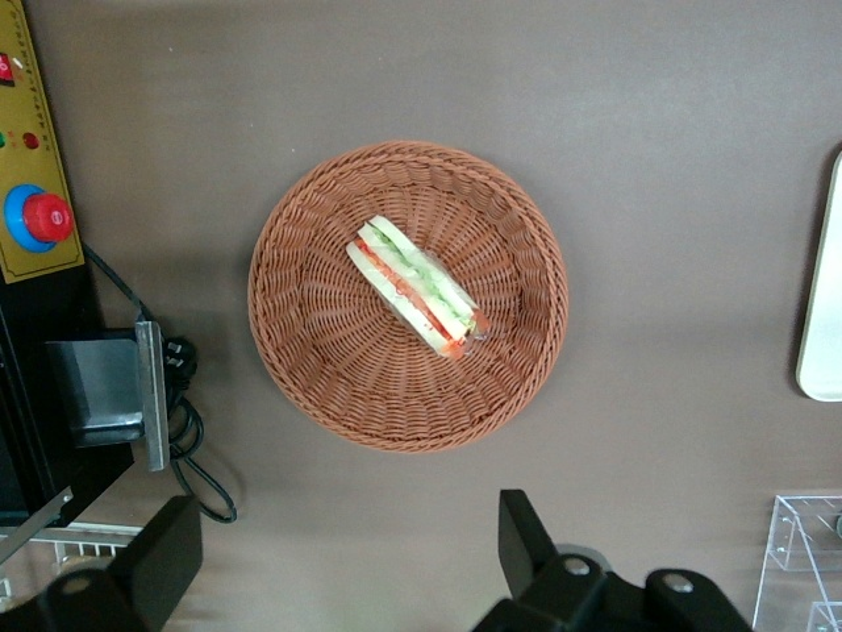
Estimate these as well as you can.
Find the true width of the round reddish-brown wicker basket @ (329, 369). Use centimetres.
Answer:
Roughly 29.2 centimetres.
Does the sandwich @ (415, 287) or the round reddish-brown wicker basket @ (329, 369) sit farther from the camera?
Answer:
The round reddish-brown wicker basket.
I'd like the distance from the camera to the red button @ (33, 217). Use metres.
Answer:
Roughly 0.433 metres.
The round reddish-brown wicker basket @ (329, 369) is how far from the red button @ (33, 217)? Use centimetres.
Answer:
Roughly 29.0 centimetres.
